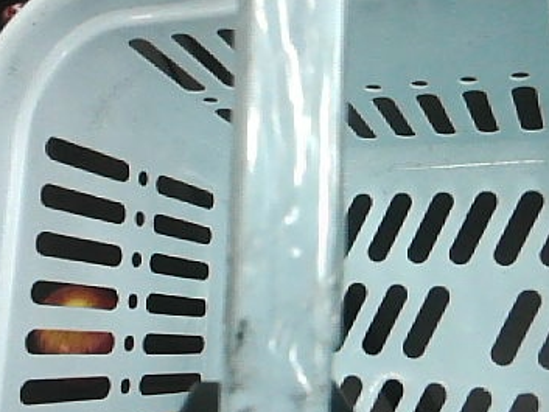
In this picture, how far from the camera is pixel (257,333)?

approximately 84 millimeters

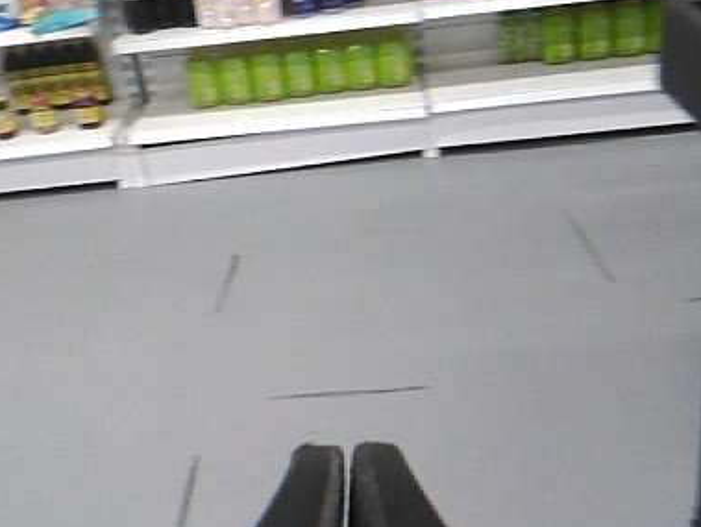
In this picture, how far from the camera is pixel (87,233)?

approximately 2557 millimeters

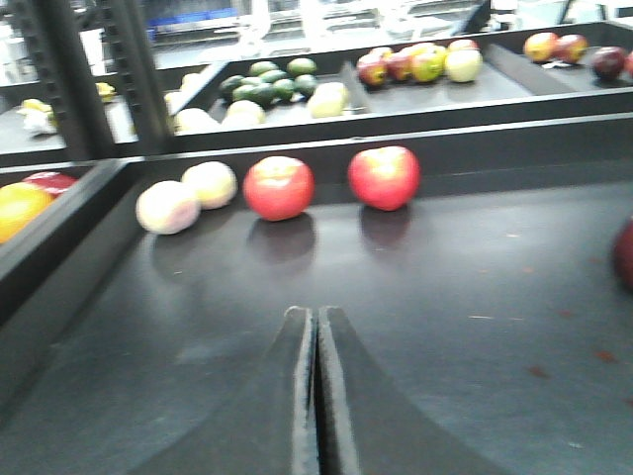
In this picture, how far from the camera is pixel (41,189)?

approximately 755 millimeters

